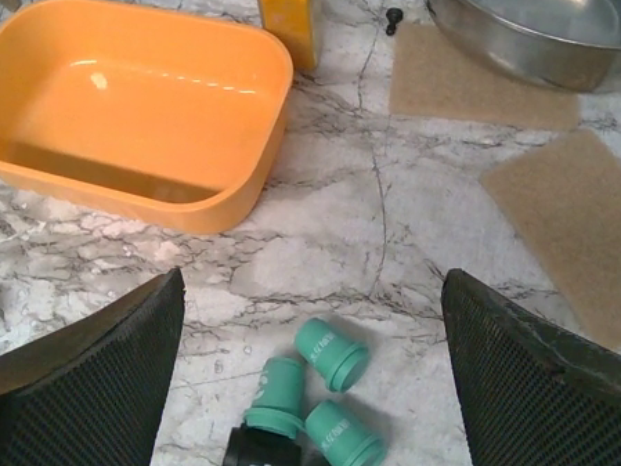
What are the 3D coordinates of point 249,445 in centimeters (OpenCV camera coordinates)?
(-3.5, 12.1, 31.1)

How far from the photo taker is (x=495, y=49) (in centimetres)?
39.4

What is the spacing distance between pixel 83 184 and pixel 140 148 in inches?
3.67

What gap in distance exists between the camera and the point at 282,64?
1.291 feet

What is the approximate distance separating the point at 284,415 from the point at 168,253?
0.505 feet

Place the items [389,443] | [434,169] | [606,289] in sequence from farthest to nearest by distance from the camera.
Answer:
[434,169], [606,289], [389,443]

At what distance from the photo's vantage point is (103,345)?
0.10 metres

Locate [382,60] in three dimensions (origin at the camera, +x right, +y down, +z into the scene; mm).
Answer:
(63, -151, 470)

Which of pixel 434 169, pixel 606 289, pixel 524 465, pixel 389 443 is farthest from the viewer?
pixel 434 169

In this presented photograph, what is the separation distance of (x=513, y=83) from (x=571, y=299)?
182mm

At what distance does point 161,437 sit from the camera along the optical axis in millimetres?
346

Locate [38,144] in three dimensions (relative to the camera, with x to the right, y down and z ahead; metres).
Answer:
(-0.225, -0.073, 0.448)

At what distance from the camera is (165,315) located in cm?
13.6

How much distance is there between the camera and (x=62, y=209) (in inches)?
16.75

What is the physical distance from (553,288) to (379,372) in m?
0.13

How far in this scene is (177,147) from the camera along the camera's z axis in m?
0.44

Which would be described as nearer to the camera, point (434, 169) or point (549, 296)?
point (549, 296)

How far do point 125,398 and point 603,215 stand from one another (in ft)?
1.24

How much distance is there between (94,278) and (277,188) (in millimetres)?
149

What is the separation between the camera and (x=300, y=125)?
44.5 centimetres

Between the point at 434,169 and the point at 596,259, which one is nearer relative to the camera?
the point at 596,259

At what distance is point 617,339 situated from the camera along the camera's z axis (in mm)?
349

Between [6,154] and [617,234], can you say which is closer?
[617,234]
